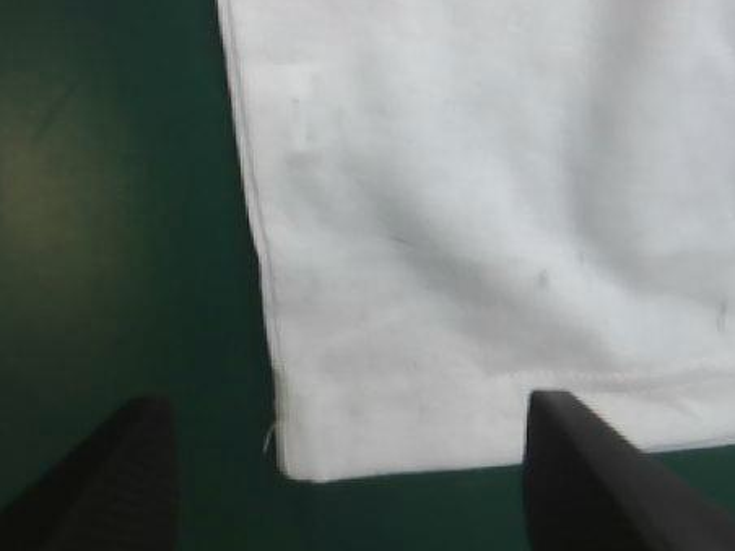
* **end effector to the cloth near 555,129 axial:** 79 millimetres
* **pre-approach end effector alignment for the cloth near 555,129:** right 47 millimetres, then up 30 millimetres
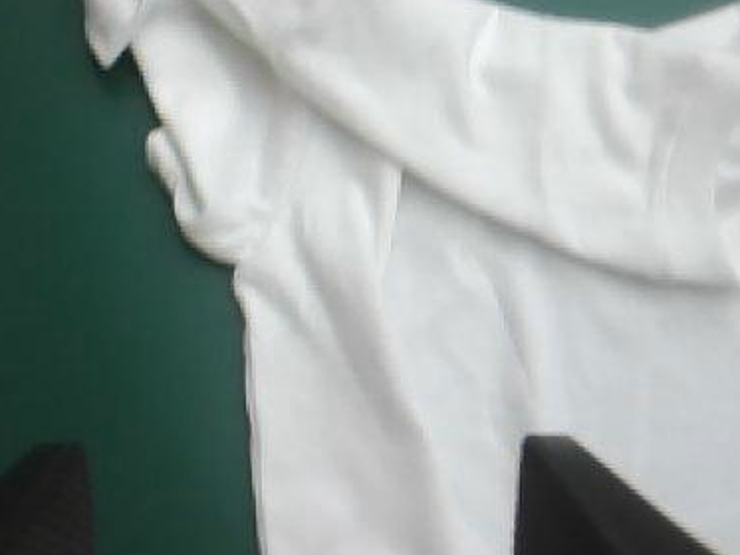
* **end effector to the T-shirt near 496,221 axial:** 272 millimetres
